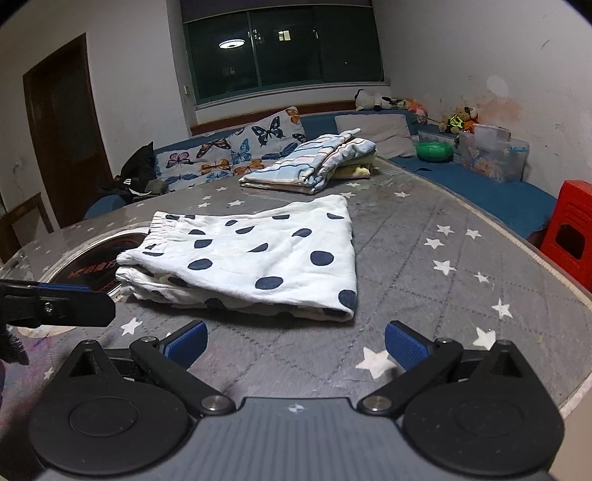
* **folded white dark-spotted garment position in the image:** [255, 259]
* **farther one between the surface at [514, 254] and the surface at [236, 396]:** the surface at [514, 254]
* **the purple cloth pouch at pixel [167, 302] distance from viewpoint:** not found
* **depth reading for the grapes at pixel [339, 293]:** not in this picture
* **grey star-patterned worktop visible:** Y
